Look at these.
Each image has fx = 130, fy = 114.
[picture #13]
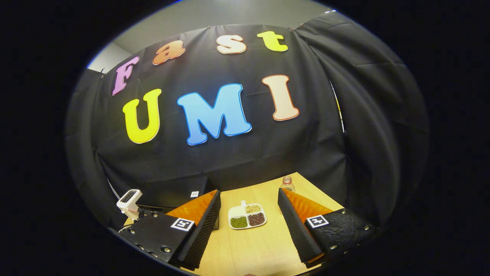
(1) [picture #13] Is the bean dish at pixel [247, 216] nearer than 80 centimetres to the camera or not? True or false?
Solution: true
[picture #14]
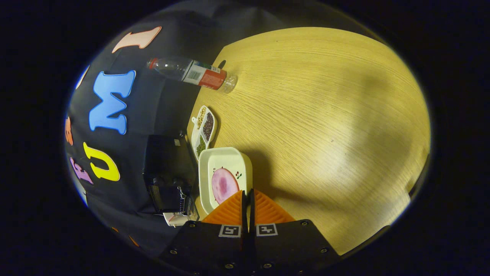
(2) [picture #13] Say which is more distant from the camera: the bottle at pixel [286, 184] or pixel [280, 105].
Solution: pixel [280, 105]
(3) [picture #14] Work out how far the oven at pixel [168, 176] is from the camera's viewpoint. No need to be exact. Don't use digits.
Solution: thirty centimetres
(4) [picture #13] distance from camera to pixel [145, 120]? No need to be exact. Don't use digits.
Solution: fifty centimetres
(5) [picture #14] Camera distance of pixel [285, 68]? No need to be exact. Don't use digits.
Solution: sixteen centimetres
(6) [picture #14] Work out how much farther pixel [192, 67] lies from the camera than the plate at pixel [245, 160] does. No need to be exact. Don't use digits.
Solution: five centimetres
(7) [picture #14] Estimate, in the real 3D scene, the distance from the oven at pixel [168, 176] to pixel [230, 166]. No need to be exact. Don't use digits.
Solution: twenty-five centimetres
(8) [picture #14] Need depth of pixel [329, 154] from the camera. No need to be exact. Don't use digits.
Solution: eleven centimetres
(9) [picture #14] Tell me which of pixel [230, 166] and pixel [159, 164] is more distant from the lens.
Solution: pixel [159, 164]
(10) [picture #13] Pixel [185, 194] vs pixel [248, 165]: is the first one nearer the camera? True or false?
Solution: true
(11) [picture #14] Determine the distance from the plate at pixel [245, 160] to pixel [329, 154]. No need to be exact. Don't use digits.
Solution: ten centimetres
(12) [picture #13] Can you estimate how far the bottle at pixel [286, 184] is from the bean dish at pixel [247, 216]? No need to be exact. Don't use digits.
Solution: twenty-four centimetres
